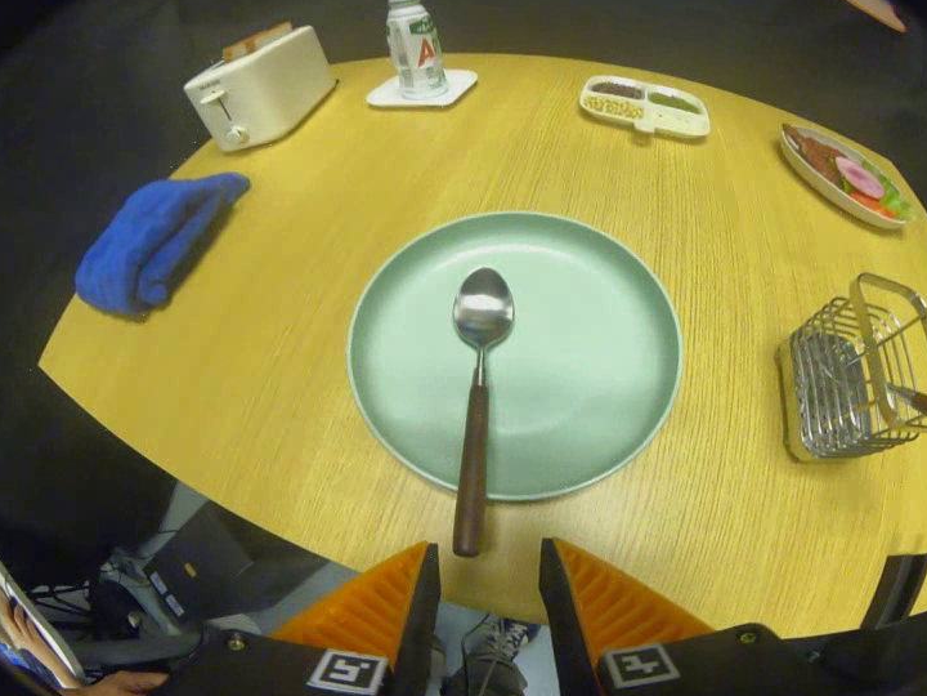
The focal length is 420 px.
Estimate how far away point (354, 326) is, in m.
0.257
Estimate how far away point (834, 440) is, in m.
0.190
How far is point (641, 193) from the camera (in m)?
0.324
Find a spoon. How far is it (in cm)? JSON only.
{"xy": [478, 392], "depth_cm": 23.6}
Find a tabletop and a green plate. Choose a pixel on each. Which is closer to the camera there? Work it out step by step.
Tabletop: pixel (287, 328), depth ≈ 29.8 cm
Green plate: pixel (596, 340), depth ≈ 26.4 cm
Depths: 26.4 < 29.8
Closer to the camera: green plate
